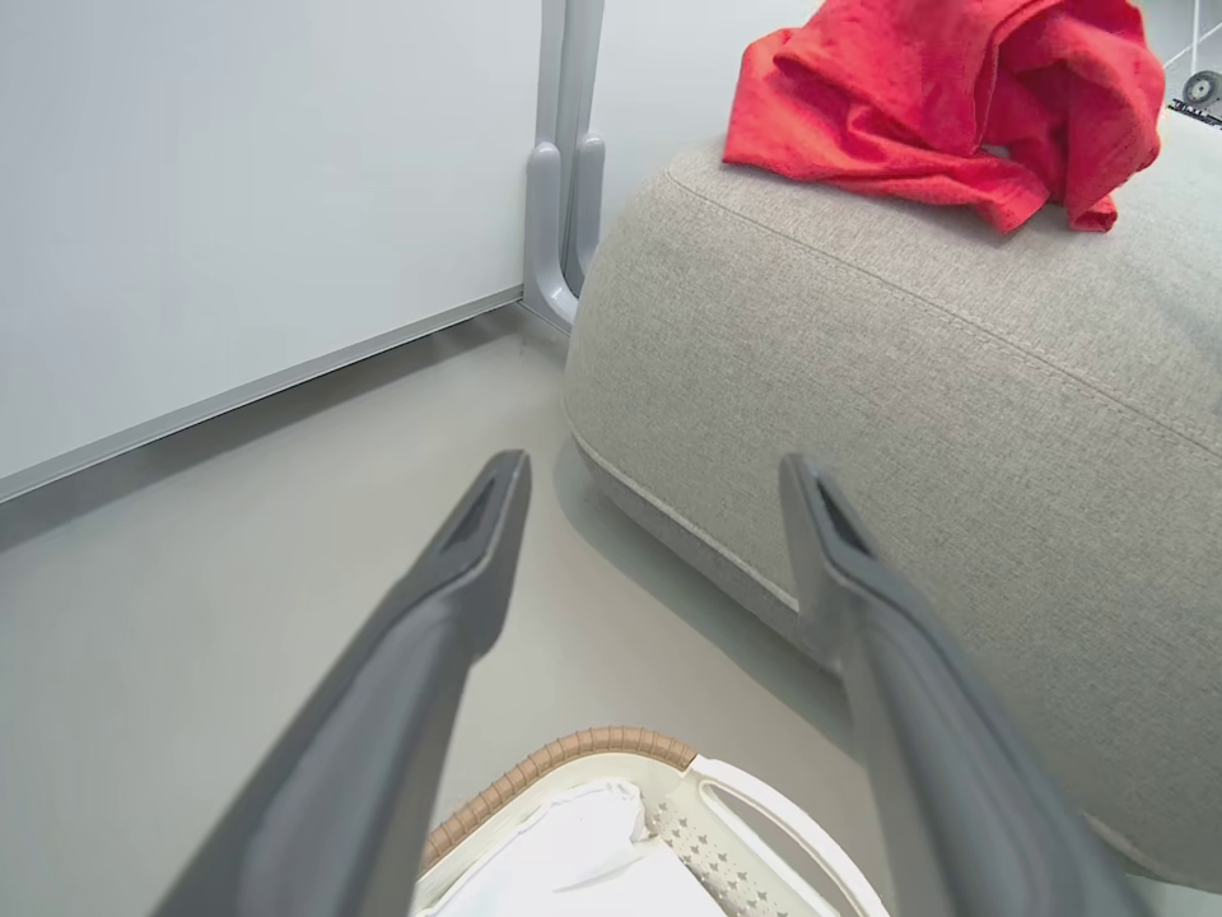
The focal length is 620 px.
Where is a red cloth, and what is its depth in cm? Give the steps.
Position in the image: (910, 80)
Edge pixels: (731, 116), (1157, 116)
Span in pixels = 1157 − 731 = 426 px
Actual span ≈ 22.2 cm
Depth = focal length × actual span / span in pixels = 620 × 22.2 / 426 = 32.3 cm
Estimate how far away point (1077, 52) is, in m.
0.288
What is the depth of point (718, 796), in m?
0.305
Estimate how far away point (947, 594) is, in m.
0.339
